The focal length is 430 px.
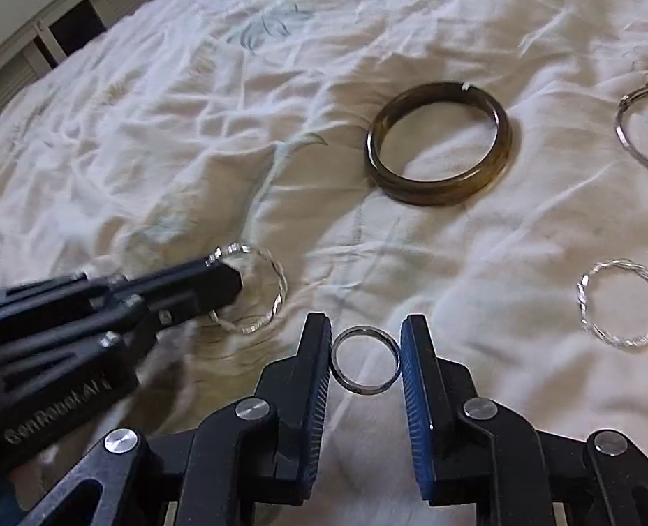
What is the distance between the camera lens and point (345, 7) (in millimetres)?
310

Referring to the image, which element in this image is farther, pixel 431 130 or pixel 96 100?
pixel 96 100

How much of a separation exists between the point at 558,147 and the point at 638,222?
54 mm

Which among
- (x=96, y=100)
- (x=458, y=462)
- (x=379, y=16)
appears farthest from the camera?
(x=96, y=100)

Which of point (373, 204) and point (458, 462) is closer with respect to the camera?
point (458, 462)

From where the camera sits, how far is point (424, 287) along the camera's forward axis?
168mm

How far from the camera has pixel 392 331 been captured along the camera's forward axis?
0.533 ft

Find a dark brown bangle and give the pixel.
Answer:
(436,195)

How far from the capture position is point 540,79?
20.0 cm

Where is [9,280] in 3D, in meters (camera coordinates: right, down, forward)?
(-0.240, 0.020, 0.264)

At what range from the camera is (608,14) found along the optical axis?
21.6 centimetres

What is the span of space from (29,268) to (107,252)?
0.113 meters

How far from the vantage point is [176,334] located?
19.2 centimetres

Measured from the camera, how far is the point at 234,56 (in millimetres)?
303

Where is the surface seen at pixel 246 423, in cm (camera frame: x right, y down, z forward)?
(-1.5, 3.1, 7.9)

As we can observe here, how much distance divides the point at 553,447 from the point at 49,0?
1.466 m

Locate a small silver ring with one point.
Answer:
(366, 391)

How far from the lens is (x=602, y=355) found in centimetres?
12.9

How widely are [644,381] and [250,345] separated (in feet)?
0.513
